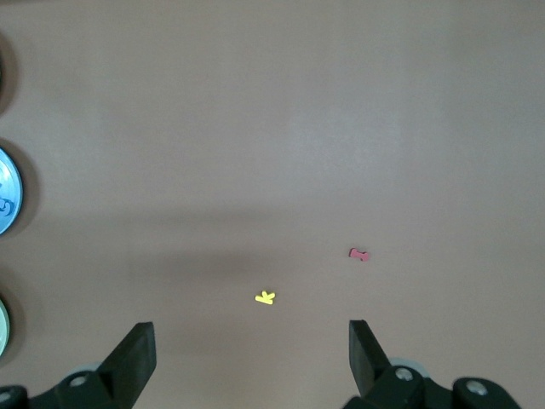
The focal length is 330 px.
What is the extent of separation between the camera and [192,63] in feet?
1.89

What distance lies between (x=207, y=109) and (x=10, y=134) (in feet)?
1.21

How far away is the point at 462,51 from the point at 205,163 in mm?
486

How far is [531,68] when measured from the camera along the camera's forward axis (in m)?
0.56

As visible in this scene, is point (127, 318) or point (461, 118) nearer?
point (461, 118)

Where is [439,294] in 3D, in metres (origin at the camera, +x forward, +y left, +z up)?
(0.603, -0.304, -0.163)

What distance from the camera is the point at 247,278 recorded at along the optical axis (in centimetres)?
61.2

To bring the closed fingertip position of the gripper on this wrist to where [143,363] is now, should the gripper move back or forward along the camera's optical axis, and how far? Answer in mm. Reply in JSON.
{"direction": "back", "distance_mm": 27}

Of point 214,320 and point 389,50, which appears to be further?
point 214,320

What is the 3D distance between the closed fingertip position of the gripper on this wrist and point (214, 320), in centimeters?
49.7

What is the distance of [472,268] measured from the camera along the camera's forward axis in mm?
596

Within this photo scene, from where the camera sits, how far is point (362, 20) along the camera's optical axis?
560 millimetres

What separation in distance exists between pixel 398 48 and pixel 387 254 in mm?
360

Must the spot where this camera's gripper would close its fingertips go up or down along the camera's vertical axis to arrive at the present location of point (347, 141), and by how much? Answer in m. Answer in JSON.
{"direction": "up", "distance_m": 0.173}

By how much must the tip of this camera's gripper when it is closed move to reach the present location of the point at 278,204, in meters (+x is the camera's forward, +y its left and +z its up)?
(0.433, -0.017, 0.063)

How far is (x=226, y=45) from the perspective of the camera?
0.57 m

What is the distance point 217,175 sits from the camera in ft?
1.95

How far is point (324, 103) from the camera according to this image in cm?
57.6

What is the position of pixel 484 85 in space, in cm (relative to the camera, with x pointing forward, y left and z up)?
(56.4, -36.3, 20.8)

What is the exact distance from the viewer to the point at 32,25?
1.900 feet

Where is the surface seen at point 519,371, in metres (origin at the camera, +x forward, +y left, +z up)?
(0.612, -0.459, -0.309)

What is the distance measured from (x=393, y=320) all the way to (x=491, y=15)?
55.8cm

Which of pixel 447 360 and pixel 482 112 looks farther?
pixel 447 360

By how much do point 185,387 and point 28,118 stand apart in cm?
58.4

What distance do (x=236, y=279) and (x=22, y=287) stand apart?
0.42 metres
